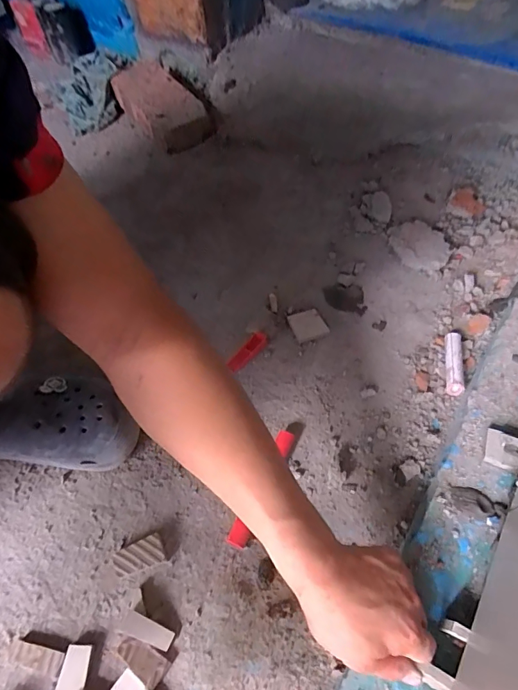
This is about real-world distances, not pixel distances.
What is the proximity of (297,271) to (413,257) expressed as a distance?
177mm

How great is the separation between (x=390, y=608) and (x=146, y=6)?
1.105m

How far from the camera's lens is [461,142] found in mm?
784

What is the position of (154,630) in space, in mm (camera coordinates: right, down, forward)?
(-98, 272, 365)

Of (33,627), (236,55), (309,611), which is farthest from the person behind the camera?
(236,55)

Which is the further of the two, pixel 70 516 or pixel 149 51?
pixel 149 51

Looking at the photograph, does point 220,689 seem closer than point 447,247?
Yes

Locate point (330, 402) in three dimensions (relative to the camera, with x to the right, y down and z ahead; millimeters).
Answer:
(92, 75, 511)

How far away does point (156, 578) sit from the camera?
40.4 cm

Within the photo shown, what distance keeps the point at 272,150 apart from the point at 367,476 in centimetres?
64.9

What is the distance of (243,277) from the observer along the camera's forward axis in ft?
2.131

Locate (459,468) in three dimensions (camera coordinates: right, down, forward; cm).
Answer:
(21.7, 13.4, 41.9)

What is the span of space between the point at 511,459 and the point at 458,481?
59 mm

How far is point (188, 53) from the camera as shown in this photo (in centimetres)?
94.3

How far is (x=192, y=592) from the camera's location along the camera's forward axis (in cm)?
39.2

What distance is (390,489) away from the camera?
44.1 cm

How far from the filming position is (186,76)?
97.2 cm

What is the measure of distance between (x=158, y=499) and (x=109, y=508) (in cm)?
5.4

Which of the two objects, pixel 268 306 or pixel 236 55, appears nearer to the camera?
pixel 268 306

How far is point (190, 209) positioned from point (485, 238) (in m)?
0.500

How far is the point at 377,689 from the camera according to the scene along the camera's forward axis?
12.17 inches

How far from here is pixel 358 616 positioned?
27.8 centimetres

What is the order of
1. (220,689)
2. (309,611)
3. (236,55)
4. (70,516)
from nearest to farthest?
(309,611) → (220,689) → (70,516) → (236,55)
